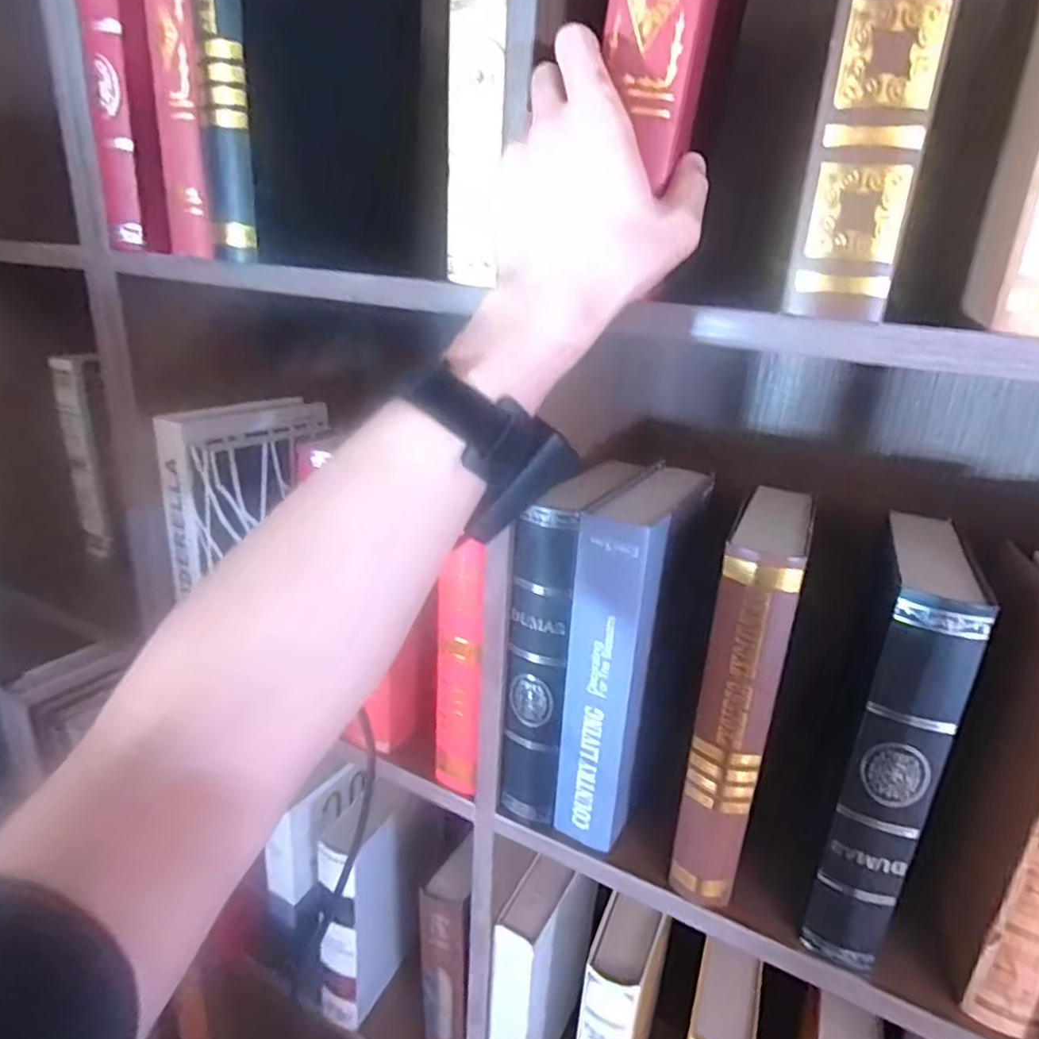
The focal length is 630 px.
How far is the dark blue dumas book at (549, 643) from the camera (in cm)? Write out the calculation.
Endpoints: (602, 464), (504, 815)
Physical span ≈ 30.1 cm
Span in pixels = sqrt((602 - 504)^2 + (815 - 464)^2) = 364 px
Distance = focal length * physical span / span in pixels = 630 * 30.1 / 364 = 52.1 cm
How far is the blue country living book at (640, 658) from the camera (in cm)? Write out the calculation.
Endpoints: (656, 468), (585, 848)
Physical span ≈ 31.2 cm
Span in pixels = sqrt((656 - 585)^2 + (848 - 468)^2) = 387 px
Distance = focal length * physical span / span in pixels = 630 * 31.2 / 387 = 50.8 cm
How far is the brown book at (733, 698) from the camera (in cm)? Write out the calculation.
Endpoints: (778, 488), (696, 902)
Physical span ≈ 31.6 cm
Span in pixels = sqrt((778 - 696)^2 + (902 - 488)^2) = 422 px
Distance = focal length * physical span / span in pixels = 630 * 31.6 / 422 = 47.2 cm
